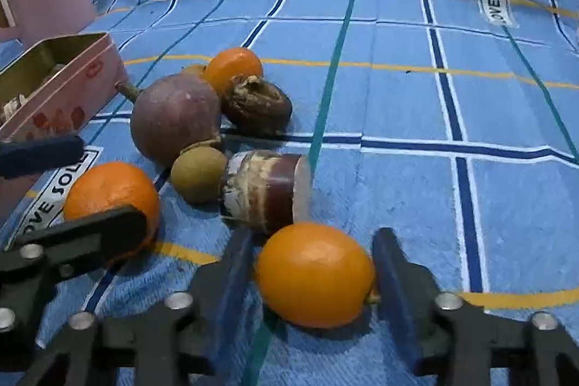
Operator: If you scanned the image starting at its right edge, which would you reach last, the dark dried fruit at pixel x=256, y=104 or the pink jug?
1) the dark dried fruit 2) the pink jug
Robot: 2)
Operator: After a 180-degree roll of the camera about its lens axis, is the pink jug pictured to the right or left of the small orange at pixel x=313, y=275?
1) left 2) right
Robot: 2)
Operator: To focus on the small orange at pixel x=313, y=275 instead of the pink jug, should a photographer set the lens farther or nearer?
1) nearer 2) farther
Robot: 1)
